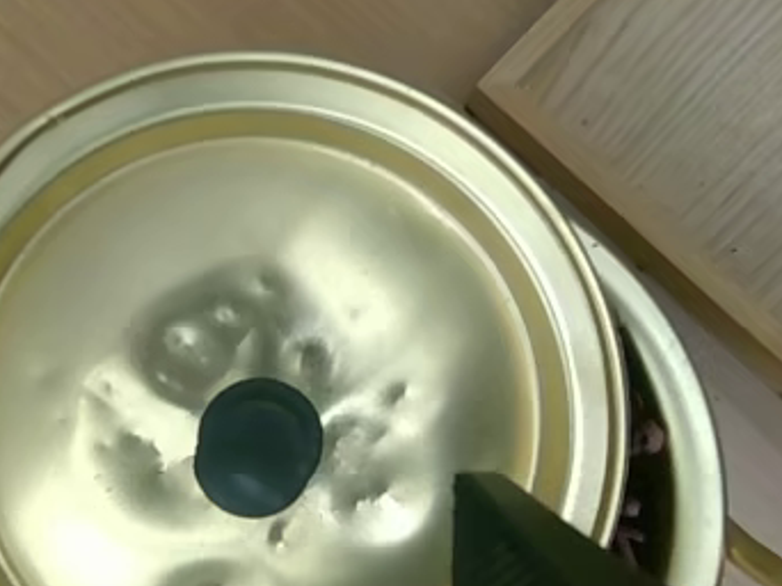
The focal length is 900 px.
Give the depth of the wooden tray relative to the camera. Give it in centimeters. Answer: around 26.6 centimetres
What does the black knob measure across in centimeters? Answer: around 2.6 centimetres
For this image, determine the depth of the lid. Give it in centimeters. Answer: around 20.5 centimetres
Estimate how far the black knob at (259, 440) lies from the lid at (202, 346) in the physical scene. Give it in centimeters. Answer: around 3.0 centimetres
